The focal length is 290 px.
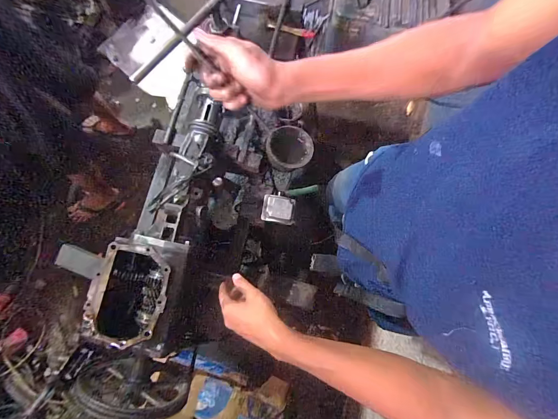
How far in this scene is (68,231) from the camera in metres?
1.426

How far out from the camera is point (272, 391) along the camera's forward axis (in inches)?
50.27

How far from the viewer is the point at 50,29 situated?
4.330 ft

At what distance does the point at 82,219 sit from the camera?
144.8 cm

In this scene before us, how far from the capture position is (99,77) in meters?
1.496

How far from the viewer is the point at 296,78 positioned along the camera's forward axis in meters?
0.347

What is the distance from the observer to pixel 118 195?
1531 millimetres

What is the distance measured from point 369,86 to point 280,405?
52.49 inches

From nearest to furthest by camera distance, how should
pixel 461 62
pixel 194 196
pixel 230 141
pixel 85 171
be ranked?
pixel 461 62 → pixel 194 196 → pixel 230 141 → pixel 85 171

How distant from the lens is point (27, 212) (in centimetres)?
133.2

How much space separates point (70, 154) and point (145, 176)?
342mm

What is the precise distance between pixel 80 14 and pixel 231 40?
5.152 feet

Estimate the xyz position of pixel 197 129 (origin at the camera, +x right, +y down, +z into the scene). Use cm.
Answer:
(-19.8, -19.3, 70.0)

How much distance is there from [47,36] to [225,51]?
1.528 metres

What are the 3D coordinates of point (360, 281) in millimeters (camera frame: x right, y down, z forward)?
(138, 122, 490)

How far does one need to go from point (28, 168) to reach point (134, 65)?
0.775 m

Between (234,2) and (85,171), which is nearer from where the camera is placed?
(234,2)

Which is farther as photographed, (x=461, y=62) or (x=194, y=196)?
(x=194, y=196)

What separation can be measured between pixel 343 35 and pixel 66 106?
132.8 cm

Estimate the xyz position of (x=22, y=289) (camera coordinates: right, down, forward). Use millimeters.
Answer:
(-1170, 362, 1319)

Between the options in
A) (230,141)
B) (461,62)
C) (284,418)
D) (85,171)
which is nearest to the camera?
(461,62)

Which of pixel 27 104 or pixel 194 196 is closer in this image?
pixel 194 196

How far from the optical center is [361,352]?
381 mm
